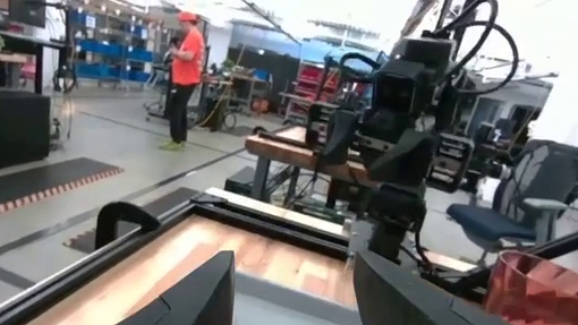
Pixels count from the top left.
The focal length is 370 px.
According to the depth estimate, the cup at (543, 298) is 33.4cm from the camera.
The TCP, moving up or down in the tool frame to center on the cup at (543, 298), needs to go 14.0cm down.
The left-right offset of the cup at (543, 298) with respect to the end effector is 24.5cm right.
